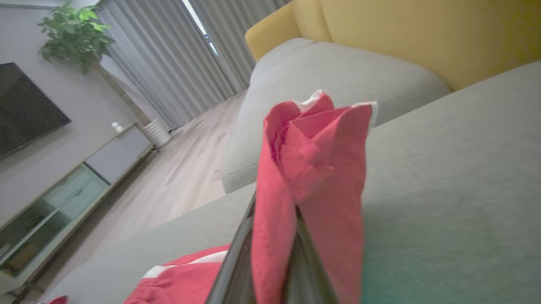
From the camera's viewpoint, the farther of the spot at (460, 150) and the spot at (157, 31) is the spot at (157, 31).
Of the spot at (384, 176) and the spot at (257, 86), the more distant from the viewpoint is the spot at (257, 86).
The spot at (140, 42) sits 3000 millimetres from the camera.
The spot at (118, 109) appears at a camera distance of 2844 millimetres.
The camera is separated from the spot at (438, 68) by 434 millimetres.
